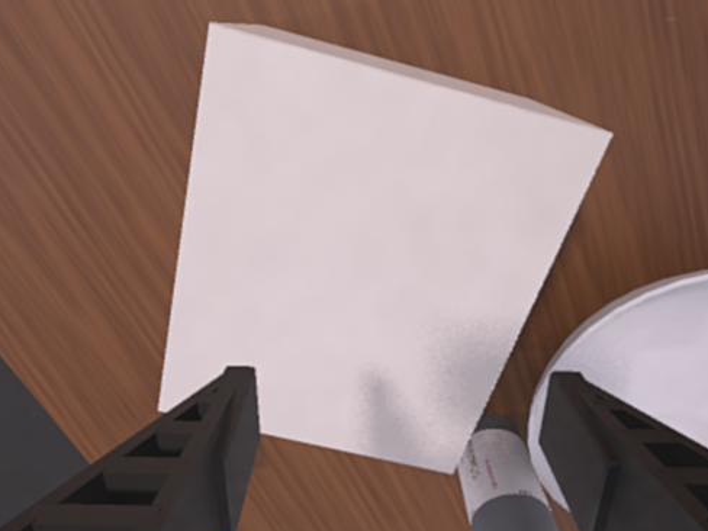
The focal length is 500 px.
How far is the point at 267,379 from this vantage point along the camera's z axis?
219mm

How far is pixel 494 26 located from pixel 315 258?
151 millimetres

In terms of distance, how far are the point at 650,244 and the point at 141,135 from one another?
296 mm

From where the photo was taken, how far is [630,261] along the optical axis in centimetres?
29.6

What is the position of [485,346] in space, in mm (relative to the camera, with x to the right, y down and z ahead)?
(55, 33, 209)

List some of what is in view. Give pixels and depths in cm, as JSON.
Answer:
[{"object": "box", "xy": [364, 240], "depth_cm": 18.9}, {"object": "bottle", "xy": [508, 508], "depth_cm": 28.2}, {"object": "bowl", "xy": [705, 367], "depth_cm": 32.3}]

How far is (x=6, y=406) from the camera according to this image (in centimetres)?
146.2

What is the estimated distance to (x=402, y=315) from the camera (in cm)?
20.3

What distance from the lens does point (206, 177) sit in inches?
7.05

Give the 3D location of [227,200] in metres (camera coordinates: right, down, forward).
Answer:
(-0.047, -0.024, 0.183)

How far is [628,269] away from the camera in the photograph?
29.8 cm

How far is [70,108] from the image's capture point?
10.28 inches

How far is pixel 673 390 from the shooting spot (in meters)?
0.33
